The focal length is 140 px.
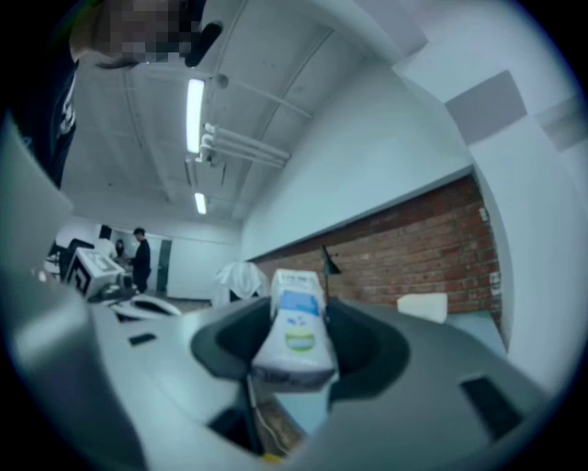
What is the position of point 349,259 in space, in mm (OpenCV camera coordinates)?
(396, 235, 1036)

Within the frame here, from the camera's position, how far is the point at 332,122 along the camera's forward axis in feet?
3.943

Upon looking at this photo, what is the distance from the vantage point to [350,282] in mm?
991

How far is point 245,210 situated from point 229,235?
49.01 inches

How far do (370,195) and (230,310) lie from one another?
0.920 metres

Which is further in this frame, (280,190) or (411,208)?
(280,190)

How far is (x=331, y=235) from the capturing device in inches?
49.09

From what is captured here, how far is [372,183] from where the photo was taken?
796 millimetres

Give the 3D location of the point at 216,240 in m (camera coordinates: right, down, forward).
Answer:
(-2.956, 0.379, 4.488)

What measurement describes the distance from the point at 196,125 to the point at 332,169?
1.845 metres

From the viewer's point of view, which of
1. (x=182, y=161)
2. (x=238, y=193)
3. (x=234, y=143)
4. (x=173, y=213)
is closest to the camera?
(x=234, y=143)

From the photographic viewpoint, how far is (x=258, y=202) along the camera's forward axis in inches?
127.21

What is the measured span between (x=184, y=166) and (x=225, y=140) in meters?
1.919

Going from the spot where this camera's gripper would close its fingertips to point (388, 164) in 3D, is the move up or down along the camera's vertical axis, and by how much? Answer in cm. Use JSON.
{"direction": "up", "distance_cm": 45.0}

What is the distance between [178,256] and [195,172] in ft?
10.855

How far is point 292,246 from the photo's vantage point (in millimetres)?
1834

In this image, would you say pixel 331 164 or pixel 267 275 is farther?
pixel 267 275

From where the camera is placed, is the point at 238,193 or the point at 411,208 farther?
the point at 238,193

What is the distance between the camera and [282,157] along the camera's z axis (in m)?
2.048

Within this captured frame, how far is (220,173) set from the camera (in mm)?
2195

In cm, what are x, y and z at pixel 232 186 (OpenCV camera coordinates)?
(-170.6, -112.4, 326.7)

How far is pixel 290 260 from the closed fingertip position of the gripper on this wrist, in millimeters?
1759

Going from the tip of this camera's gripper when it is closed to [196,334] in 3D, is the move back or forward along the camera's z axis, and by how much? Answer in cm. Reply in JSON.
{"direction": "back", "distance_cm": 6.7}

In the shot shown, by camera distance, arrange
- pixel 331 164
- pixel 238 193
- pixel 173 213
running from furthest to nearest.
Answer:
pixel 173 213 > pixel 238 193 > pixel 331 164

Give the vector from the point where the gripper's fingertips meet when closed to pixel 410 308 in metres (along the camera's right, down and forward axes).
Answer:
(0.485, 0.286, 0.345)

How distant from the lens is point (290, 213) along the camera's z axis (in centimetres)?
170.1

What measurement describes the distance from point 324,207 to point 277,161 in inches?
54.22
